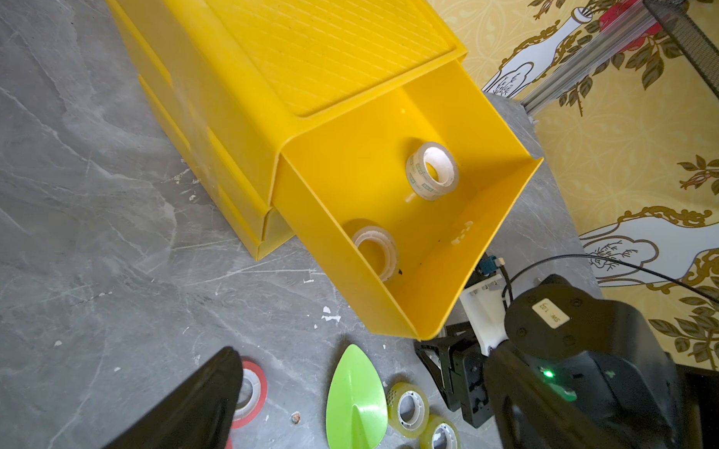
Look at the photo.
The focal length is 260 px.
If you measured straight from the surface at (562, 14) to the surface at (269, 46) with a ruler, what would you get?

685 mm

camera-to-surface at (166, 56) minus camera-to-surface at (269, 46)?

24 mm

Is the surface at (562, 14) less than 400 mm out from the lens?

no

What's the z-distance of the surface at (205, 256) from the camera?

287 mm

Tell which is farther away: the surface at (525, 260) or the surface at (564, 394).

the surface at (525, 260)

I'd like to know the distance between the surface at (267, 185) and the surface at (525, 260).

506 mm

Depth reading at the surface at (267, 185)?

146 mm

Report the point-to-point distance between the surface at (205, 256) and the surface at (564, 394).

329 mm

